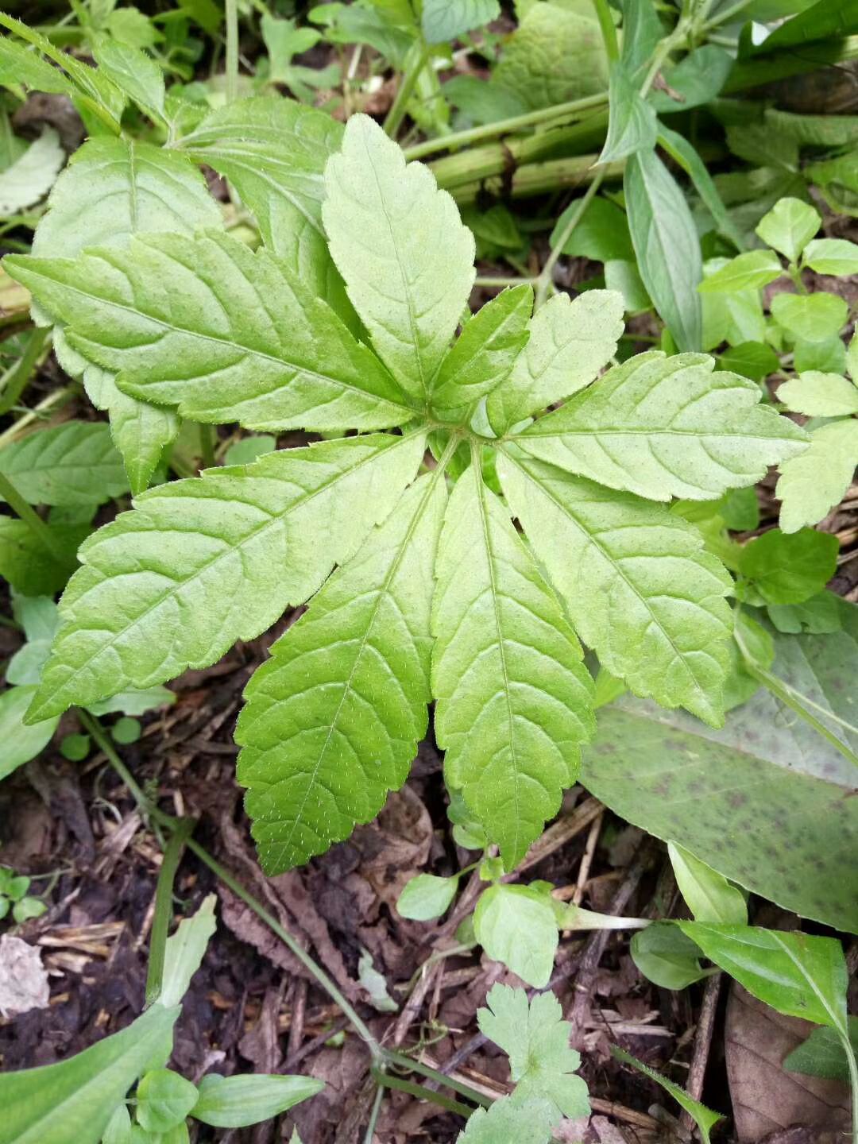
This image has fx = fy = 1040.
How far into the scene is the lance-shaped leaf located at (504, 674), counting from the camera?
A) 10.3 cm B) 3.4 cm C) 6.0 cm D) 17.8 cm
D) 17.8 cm
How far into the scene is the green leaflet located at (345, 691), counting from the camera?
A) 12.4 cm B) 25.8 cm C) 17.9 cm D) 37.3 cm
C) 17.9 cm
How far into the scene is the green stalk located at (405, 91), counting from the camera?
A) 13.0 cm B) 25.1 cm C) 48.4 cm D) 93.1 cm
B) 25.1 cm
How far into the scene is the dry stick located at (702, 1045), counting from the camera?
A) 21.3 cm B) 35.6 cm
A) 21.3 cm
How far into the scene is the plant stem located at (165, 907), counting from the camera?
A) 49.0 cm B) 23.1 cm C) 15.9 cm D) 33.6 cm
B) 23.1 cm
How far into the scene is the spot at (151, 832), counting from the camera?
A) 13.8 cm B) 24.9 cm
B) 24.9 cm
